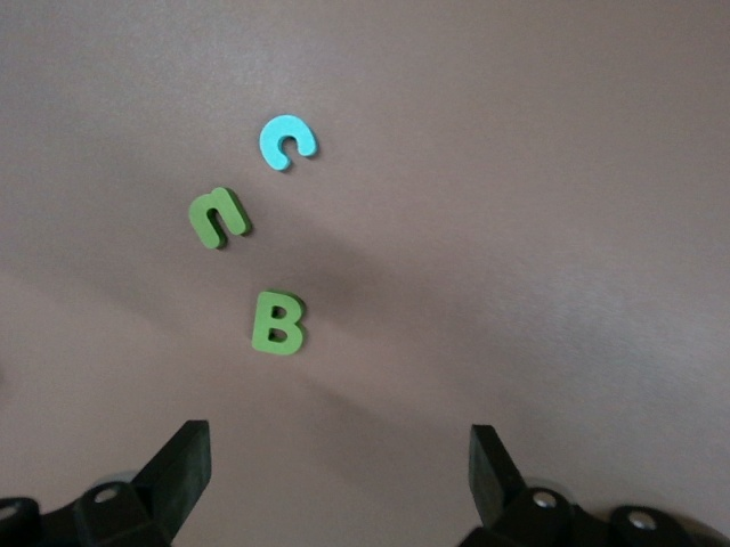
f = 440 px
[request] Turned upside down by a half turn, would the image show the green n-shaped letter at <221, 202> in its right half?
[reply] Yes
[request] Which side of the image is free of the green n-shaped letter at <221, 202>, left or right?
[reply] Right
